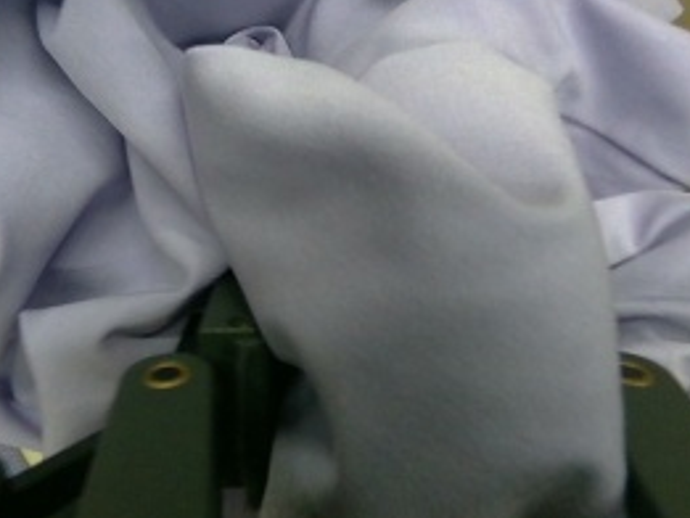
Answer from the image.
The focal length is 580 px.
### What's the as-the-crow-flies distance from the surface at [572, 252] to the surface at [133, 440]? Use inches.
2.0

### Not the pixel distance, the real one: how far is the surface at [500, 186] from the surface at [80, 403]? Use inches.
2.9

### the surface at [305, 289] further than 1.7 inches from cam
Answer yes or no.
yes

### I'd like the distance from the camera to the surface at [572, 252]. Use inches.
2.5

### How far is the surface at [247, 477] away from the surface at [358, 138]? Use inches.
1.8

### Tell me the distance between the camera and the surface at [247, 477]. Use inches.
3.0

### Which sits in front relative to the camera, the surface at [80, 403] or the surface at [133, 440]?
surface at [133, 440]

